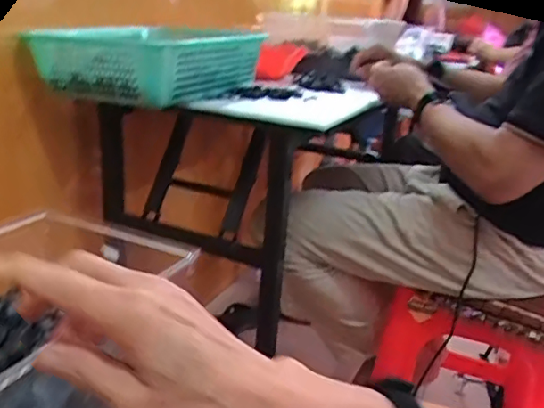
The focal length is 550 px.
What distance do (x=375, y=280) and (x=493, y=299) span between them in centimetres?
19.9

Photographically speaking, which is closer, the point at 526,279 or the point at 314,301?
the point at 526,279

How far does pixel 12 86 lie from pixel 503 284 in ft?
2.935

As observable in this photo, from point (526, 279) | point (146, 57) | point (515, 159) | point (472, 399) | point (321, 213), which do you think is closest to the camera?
point (515, 159)

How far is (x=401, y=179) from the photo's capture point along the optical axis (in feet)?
4.075

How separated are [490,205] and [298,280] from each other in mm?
375

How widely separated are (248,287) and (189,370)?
4.617 feet

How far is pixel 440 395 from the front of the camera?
1.484m

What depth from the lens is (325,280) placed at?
3.355 feet

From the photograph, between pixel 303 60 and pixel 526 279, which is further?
pixel 303 60

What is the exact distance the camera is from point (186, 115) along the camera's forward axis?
41.01 inches

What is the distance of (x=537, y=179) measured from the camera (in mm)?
748

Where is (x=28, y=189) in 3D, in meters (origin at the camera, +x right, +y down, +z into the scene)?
(-0.430, -0.026, 0.969)

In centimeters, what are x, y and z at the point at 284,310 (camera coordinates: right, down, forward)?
(4.0, 32.9, 169.4)

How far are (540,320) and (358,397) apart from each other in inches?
27.28

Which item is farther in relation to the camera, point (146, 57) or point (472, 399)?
point (472, 399)

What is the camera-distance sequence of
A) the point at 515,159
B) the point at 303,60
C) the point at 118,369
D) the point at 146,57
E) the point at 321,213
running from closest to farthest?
1. the point at 118,369
2. the point at 515,159
3. the point at 146,57
4. the point at 321,213
5. the point at 303,60

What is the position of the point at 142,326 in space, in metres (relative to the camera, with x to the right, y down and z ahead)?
(-0.057, 0.053, 0.240)

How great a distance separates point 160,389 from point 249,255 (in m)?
0.725

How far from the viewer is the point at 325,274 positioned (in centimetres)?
101.7

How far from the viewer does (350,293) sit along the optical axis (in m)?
1.022

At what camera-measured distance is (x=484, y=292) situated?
0.904 m

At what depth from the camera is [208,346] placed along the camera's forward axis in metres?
0.251
